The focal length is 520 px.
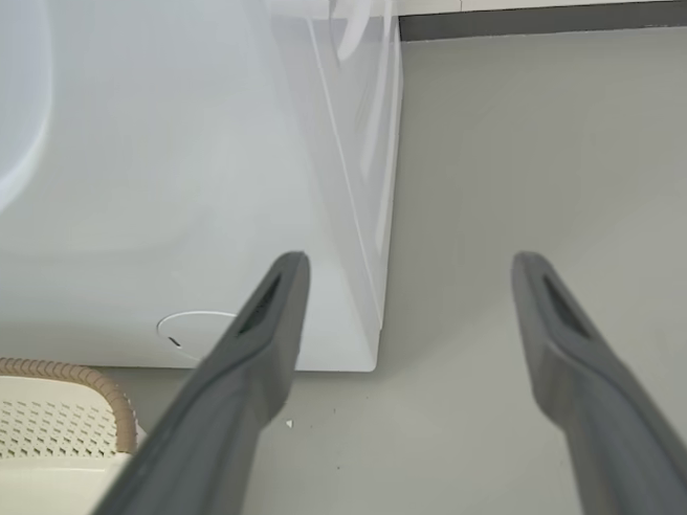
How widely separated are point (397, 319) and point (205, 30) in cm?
36.8

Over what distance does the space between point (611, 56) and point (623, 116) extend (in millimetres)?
138

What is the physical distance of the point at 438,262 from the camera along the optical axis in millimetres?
554

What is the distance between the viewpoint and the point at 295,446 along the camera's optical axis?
0.467 m

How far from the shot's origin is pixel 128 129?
0.829ft

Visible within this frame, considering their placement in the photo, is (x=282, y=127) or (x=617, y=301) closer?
(x=282, y=127)

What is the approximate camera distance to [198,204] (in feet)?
0.960

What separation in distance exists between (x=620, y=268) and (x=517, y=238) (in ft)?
0.360

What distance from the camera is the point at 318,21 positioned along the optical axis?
0.276 meters

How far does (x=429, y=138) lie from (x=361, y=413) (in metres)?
0.371

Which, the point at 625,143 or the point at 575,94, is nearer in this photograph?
the point at 625,143

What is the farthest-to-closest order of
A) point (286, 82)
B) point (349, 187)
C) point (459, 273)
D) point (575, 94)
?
point (575, 94) → point (459, 273) → point (349, 187) → point (286, 82)

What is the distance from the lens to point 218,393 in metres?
0.079

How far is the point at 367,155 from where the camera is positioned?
42.7 cm

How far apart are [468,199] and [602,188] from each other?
0.513 feet

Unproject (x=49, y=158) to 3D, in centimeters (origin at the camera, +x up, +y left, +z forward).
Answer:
(5.1, 14.9, 27.5)

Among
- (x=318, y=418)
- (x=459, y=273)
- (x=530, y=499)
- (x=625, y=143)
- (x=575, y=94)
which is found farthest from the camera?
(x=575, y=94)

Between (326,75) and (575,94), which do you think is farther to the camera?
(575,94)

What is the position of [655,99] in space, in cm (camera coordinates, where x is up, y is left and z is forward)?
(21.1, -41.3, 63.9)

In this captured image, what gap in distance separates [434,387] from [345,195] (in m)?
0.226

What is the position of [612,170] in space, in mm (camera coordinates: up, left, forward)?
(105, -320, 585)

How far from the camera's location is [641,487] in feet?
0.203

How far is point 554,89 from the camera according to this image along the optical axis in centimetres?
68.5
